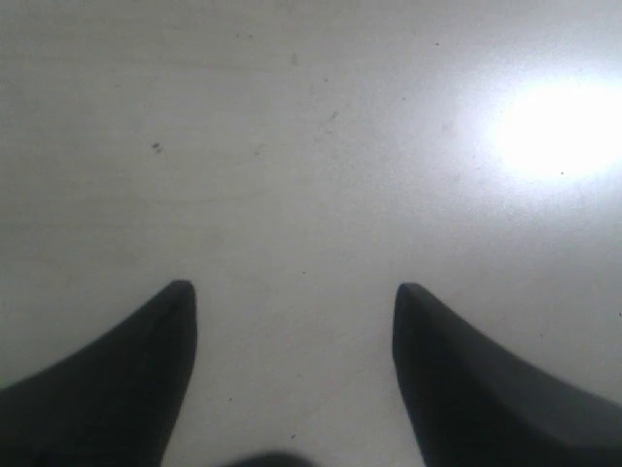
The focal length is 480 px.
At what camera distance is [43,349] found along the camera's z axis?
0.392 ft

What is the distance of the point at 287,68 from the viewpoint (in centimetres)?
17.2

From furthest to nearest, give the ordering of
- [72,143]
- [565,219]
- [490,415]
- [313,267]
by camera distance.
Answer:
[565,219]
[313,267]
[72,143]
[490,415]

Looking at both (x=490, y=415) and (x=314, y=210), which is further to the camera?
(x=314, y=210)

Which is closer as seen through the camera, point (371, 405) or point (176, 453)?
point (176, 453)

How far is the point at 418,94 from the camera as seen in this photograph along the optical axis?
0.222 metres

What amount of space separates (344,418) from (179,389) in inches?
3.97

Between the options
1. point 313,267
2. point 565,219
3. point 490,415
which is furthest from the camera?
point 565,219

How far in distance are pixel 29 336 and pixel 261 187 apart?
0.079 meters

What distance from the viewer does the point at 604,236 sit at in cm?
38.3

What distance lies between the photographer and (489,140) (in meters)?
0.265

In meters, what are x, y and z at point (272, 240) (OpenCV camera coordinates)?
(-0.013, 0.010, 0.165)

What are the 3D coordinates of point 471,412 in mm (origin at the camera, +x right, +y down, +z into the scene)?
(26, 32, 77)

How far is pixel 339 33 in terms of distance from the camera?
0.190 metres

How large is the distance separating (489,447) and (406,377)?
4.1 cm

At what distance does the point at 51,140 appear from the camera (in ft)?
0.401

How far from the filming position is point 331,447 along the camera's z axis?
18.2 cm

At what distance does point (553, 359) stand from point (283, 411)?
22.8cm

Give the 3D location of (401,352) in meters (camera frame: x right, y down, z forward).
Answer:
(0.022, 0.033, 0.114)

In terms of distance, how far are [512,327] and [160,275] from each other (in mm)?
219

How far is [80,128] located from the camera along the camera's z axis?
0.127 m

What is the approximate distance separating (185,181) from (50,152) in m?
0.037

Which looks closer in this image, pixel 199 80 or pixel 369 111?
pixel 199 80
